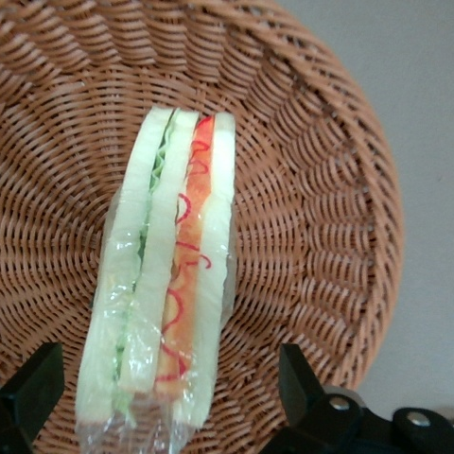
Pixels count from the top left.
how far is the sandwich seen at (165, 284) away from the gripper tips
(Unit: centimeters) ~3.8 centimeters
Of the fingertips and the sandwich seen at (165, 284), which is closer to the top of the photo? the sandwich seen at (165, 284)
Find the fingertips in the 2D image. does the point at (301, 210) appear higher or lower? higher
